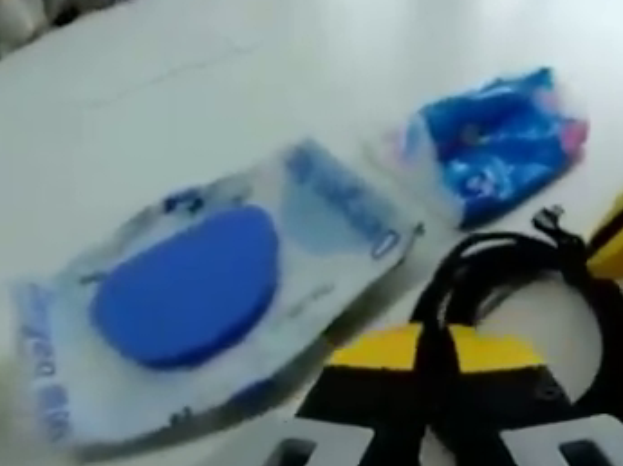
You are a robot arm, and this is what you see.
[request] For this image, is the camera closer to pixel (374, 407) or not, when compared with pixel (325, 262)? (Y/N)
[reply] Y
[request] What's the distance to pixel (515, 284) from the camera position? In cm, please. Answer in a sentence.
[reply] In this image, the depth of pixel (515, 284) is roughly 16.5 centimetres.
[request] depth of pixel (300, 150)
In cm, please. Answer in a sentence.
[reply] The estimated depth of pixel (300, 150) from the camera is 21.8 centimetres.
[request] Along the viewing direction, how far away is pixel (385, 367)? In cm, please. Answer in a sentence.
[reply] The depth at pixel (385, 367) is 8.8 centimetres.
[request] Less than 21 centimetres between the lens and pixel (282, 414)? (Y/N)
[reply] Y
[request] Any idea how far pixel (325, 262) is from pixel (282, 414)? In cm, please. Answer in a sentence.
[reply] The distance of pixel (325, 262) from pixel (282, 414) is about 7.3 centimetres.
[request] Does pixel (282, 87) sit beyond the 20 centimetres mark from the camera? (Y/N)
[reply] Y
